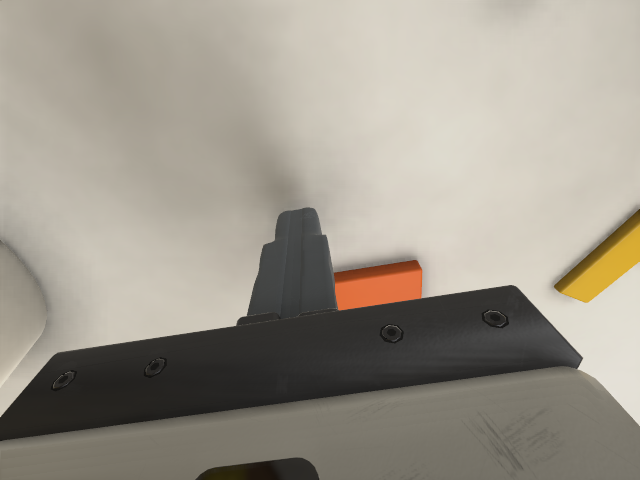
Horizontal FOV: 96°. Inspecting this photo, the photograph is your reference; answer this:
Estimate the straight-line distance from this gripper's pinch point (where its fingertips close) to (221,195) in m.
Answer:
0.050

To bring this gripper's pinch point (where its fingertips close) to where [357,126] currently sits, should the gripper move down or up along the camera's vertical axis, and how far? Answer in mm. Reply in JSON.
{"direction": "up", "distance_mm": 50}

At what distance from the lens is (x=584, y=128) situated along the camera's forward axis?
0.152 meters

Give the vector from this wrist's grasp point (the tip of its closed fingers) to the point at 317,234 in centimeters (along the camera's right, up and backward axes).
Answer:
(0.9, -0.5, 2.7)

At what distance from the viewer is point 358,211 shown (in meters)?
0.172

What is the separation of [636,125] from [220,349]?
0.741 ft

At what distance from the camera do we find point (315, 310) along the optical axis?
0.084 m

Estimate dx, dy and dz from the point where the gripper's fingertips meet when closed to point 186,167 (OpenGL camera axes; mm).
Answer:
(-61, 31, -1)

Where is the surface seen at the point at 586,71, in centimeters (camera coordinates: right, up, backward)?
(12.8, 8.1, -13.7)

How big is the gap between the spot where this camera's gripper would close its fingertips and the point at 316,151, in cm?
4.0

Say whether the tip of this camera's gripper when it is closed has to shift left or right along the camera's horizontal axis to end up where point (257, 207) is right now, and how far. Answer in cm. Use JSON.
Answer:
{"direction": "left", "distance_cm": 2.6}

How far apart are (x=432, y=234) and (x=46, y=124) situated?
0.709 ft

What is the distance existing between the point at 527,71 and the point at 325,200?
115 millimetres

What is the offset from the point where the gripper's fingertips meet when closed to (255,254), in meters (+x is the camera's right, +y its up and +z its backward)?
(-0.031, -0.017, -0.034)

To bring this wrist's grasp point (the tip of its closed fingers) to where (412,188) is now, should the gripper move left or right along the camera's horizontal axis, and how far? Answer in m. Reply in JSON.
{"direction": "right", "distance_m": 0.064}

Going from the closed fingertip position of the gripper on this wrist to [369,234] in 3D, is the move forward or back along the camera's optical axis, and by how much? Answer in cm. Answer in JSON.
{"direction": "forward", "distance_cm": 2.9}

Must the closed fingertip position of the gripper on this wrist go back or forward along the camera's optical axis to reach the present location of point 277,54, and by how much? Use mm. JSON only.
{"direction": "back", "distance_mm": 24}

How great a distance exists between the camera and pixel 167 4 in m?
0.118

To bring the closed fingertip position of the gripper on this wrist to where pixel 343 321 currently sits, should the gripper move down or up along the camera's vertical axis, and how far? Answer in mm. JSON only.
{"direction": "down", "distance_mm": 26}

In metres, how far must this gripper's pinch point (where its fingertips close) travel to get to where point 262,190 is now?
0.032
